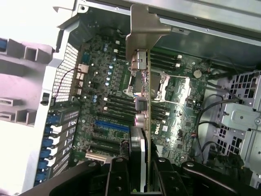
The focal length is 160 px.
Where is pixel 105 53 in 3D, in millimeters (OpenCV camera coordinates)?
(-59, -111, 386)

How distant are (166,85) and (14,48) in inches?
14.75

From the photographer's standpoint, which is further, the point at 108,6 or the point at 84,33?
the point at 84,33

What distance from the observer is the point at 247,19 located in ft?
1.317

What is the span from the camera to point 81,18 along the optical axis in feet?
0.830

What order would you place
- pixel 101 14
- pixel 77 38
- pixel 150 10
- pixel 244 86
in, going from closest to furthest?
1. pixel 150 10
2. pixel 101 14
3. pixel 77 38
4. pixel 244 86

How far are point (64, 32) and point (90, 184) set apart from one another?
0.773 feet

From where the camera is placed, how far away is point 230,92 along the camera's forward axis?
38.8 centimetres

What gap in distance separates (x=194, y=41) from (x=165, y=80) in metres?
0.113

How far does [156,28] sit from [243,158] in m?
0.337

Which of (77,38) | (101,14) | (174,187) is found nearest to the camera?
(174,187)

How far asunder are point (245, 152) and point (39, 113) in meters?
0.381

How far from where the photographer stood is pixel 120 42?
37.5cm

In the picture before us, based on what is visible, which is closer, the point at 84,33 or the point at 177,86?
the point at 84,33

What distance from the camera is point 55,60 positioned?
24.9 centimetres

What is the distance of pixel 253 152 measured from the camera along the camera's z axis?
31.1cm

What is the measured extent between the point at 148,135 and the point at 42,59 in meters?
0.364

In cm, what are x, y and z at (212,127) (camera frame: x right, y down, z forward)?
(20.7, 6.9, 40.2)

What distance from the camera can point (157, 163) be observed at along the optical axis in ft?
0.340

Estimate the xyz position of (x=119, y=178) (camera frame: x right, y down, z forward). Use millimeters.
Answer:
(-5, 41, 83)

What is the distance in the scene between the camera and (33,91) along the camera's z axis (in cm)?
40.4

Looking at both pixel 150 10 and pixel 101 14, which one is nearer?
pixel 150 10

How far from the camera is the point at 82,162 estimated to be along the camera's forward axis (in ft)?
1.288
